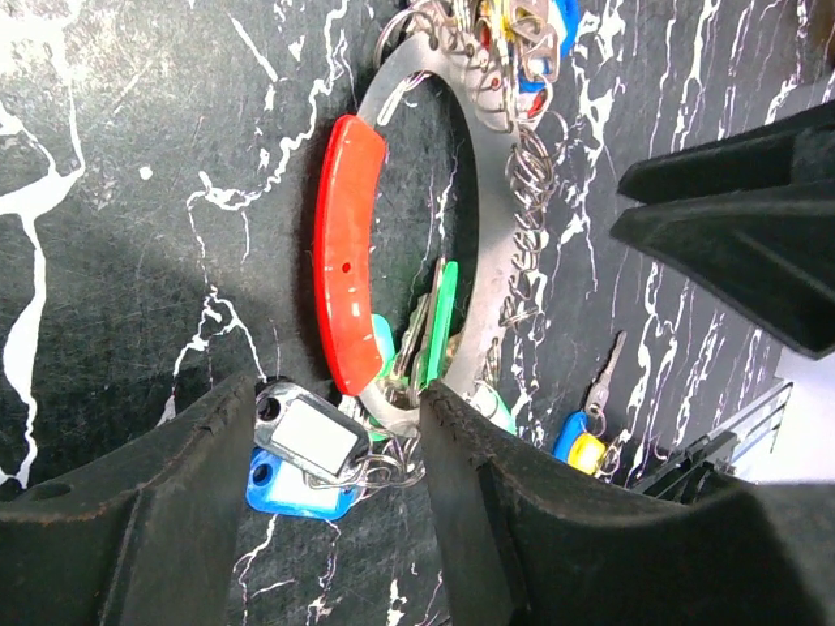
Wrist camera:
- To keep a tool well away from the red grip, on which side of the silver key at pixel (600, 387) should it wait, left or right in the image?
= right
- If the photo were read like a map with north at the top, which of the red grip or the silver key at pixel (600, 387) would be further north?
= the red grip
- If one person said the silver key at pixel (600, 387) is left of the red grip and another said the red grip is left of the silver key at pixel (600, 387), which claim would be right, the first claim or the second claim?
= the second claim
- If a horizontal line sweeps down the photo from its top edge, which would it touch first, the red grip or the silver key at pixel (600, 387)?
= the red grip
